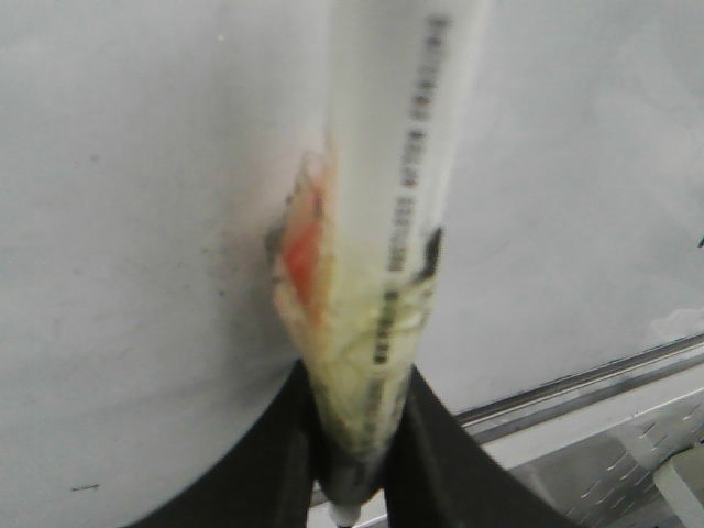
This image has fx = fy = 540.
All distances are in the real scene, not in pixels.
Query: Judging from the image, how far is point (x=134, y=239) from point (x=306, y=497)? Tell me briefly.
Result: Around 4.5 cm.
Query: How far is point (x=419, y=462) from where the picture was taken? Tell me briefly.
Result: Roughly 7.6 cm from the viewpoint.
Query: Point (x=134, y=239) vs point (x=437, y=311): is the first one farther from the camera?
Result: No
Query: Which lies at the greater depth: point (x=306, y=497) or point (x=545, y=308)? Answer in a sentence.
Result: Point (x=545, y=308) is further.
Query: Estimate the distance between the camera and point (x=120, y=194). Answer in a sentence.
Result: Its depth is about 7.7 cm.
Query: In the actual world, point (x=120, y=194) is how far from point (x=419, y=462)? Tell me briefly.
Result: Somewhere around 5.6 cm.
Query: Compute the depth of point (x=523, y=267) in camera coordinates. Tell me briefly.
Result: 13.4 cm.
